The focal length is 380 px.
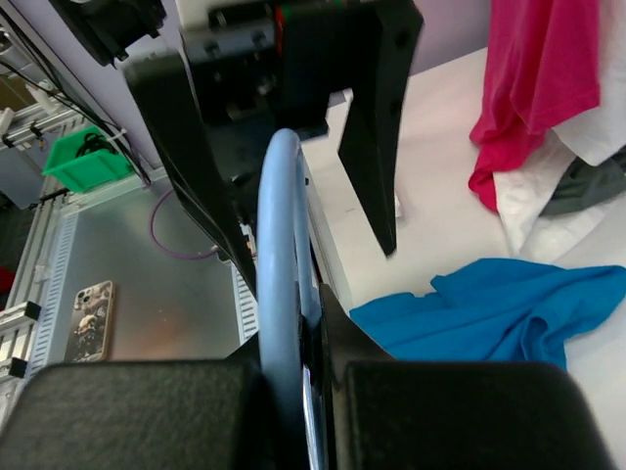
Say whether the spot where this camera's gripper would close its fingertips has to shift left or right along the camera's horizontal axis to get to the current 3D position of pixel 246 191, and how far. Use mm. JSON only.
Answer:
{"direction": "left", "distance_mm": 40}

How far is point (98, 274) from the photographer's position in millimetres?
701

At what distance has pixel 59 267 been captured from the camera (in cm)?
74.3

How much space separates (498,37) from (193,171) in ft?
1.803

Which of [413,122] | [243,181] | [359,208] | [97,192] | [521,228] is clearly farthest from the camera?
[97,192]

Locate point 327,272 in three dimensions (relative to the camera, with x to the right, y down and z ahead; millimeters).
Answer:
(15, 49, 567)

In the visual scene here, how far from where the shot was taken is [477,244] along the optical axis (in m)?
0.525

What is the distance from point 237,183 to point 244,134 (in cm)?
3.9

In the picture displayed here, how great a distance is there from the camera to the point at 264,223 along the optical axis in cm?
7.6

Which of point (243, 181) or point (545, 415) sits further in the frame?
point (243, 181)

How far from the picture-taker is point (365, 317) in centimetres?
48.0

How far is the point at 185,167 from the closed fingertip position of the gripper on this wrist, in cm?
7.1

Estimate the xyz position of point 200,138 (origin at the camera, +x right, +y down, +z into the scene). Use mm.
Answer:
(-46, -40, 151)

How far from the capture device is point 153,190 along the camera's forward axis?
800mm

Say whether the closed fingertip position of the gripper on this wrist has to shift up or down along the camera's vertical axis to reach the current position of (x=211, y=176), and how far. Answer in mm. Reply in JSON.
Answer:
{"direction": "up", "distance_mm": 46}

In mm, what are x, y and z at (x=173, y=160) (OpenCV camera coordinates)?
(-57, -31, 151)

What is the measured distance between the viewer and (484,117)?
59.8 centimetres

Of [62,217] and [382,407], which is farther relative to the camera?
[62,217]

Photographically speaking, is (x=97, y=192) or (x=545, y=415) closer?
(x=545, y=415)

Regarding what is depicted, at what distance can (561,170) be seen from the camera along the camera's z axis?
0.499 meters

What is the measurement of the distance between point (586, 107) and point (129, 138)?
763 millimetres

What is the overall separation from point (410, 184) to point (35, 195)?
2.648 m

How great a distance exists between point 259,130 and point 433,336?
12.10 inches

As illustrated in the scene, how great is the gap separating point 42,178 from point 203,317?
235.9 centimetres

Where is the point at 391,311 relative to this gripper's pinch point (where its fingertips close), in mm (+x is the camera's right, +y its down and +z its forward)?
(93, 69, 317)

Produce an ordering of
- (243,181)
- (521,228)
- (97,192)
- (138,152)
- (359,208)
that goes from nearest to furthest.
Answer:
1. (243,181)
2. (521,228)
3. (359,208)
4. (138,152)
5. (97,192)

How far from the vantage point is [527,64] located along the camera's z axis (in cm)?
36.5
